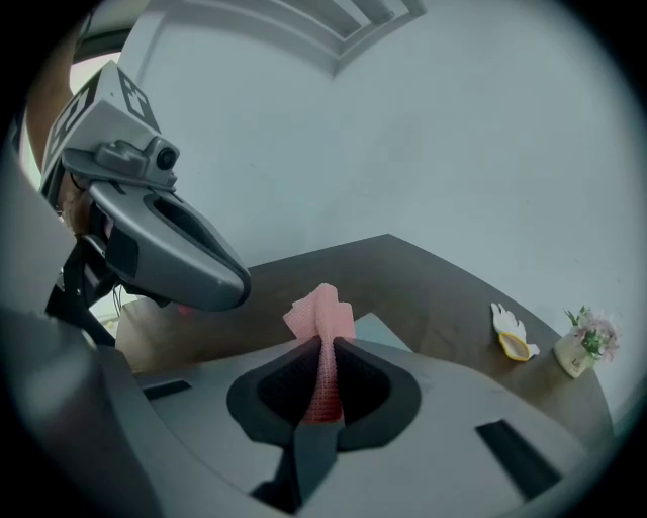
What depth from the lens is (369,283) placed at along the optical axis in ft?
0.934

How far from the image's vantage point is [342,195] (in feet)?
2.597

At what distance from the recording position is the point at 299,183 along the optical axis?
75.7cm

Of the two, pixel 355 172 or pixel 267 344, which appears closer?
pixel 267 344

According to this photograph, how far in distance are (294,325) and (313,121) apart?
0.958m

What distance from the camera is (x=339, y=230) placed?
854 mm

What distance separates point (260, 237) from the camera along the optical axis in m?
0.748

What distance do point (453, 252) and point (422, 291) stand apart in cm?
34.5

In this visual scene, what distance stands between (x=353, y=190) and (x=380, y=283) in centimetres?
60.0

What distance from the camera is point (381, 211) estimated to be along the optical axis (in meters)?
0.658

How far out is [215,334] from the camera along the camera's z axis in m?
0.140

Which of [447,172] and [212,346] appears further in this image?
[447,172]

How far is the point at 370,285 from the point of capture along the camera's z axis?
0.280 metres

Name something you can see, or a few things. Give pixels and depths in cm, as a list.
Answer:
- cloth (321,312): 12.2 cm

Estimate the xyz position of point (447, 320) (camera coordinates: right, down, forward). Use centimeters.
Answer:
(21.5, 10.8, 21.9)

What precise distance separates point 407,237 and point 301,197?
22.34 inches

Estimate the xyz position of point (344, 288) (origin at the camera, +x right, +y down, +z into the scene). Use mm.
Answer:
(31, 51, 259)

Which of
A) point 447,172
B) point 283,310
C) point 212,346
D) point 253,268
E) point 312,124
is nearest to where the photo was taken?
point 212,346
